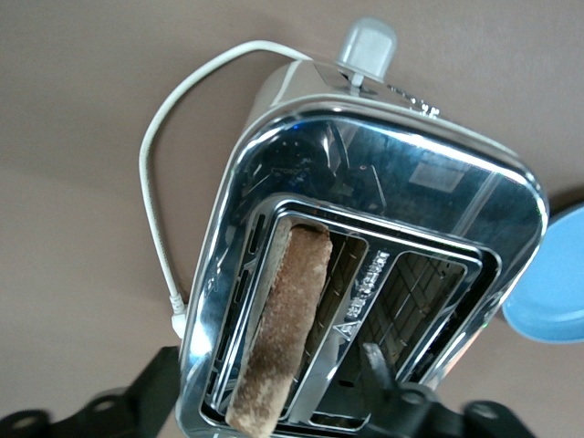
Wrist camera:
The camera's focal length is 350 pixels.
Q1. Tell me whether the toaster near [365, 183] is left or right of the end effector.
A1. right

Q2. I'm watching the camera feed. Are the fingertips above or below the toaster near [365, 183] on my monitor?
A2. below

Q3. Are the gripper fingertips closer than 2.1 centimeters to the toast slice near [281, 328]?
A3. no

